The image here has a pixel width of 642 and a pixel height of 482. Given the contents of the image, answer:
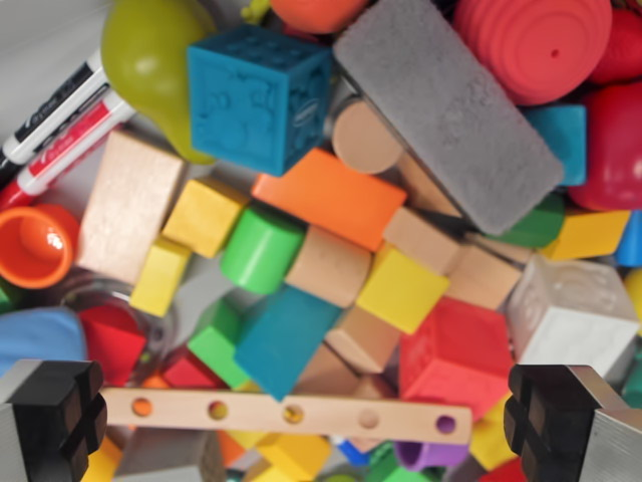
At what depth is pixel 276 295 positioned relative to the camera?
342mm

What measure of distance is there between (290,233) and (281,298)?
5.0cm

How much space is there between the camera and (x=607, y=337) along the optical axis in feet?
1.004

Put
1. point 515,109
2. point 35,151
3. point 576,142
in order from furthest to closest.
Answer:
point 35,151 > point 576,142 > point 515,109

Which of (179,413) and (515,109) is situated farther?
(179,413)

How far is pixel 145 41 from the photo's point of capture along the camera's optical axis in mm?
253

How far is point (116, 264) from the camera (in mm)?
328

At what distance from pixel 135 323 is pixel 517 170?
255 millimetres

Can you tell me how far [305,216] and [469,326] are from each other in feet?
0.420

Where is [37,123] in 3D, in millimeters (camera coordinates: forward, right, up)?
(304, -173, 71)

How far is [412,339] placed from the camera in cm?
34.8

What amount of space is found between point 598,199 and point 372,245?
0.133 meters

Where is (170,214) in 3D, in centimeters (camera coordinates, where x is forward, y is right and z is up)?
(33.9, -10.5, 1.9)

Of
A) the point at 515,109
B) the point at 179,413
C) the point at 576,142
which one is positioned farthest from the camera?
the point at 179,413

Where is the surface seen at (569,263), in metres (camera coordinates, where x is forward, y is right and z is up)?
(0.330, 0.156, -0.013)

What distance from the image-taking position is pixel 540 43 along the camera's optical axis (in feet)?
0.805

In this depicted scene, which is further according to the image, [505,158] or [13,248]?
[13,248]

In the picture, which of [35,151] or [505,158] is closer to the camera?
[505,158]

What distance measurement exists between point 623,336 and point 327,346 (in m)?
0.186

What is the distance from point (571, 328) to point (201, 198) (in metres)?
0.235

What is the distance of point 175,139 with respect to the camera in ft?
0.968

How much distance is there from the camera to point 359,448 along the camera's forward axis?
1.228 ft

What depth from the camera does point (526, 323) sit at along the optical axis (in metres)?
0.325
